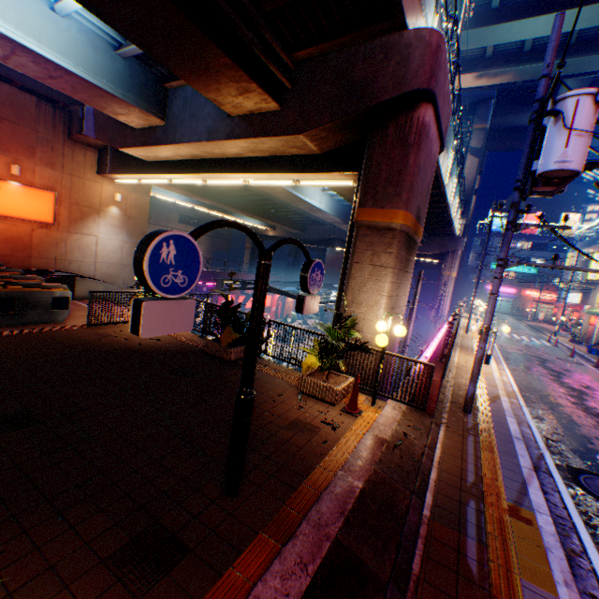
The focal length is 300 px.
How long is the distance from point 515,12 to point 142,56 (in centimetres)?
2722

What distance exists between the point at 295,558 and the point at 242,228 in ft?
11.5

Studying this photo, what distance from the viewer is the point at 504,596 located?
3.34m

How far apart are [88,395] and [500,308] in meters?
74.0

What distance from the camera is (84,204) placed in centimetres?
1652

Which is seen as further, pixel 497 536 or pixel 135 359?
pixel 135 359

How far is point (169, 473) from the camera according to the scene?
4.12m

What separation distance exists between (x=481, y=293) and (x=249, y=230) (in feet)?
230

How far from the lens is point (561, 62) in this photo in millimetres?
6246

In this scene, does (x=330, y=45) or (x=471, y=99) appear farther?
(x=471, y=99)

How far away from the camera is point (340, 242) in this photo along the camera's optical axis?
43.8m

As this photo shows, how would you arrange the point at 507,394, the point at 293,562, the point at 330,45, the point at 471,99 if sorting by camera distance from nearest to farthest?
the point at 293,562
the point at 330,45
the point at 507,394
the point at 471,99

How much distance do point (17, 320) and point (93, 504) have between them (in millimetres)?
8143

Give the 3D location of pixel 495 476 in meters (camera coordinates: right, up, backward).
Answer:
(3.61, -3.27, -5.52)

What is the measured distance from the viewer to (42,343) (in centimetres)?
789

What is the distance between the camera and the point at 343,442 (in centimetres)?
552

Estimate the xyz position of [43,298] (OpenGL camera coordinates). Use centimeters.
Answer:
(-791, 4, -925)

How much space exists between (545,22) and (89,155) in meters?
32.0

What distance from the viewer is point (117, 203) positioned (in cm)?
1797

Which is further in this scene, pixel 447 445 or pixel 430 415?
pixel 430 415

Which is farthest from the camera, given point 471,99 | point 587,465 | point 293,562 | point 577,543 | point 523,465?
point 471,99

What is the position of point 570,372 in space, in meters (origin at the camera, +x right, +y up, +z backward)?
(14.63, -3.97, -16.17)

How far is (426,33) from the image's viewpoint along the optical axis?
23.4 feet
